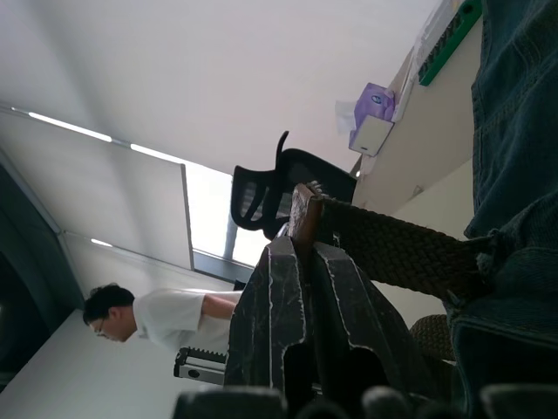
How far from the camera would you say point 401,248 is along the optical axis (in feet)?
0.380

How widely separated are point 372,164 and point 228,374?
2.404 feet

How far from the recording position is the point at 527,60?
274mm

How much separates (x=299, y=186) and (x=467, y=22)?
463 mm

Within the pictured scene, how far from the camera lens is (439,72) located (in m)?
0.506

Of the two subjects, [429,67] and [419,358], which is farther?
[429,67]

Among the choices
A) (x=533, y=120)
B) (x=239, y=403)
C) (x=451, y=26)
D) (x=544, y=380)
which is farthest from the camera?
(x=451, y=26)

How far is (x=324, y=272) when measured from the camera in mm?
76

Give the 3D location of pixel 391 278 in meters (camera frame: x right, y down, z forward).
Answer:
(0.039, 0.024, 0.118)

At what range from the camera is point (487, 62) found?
34.3cm

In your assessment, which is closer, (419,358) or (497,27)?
(419,358)

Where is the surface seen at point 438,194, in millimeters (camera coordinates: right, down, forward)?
(177, -15, 379)

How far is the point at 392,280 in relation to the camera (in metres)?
0.119

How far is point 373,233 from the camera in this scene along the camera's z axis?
0.116 metres

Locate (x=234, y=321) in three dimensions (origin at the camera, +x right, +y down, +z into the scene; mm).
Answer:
(-9, 22, 67)

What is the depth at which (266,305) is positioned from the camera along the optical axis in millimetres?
66

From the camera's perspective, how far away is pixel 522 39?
0.934 feet

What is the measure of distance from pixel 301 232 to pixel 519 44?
0.315 metres

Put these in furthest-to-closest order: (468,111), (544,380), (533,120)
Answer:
(468,111) > (533,120) > (544,380)

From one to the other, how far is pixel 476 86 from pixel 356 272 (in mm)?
356

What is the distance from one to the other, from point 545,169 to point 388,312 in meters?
0.210

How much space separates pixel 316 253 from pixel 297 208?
17 mm

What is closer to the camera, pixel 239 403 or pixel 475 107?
pixel 239 403
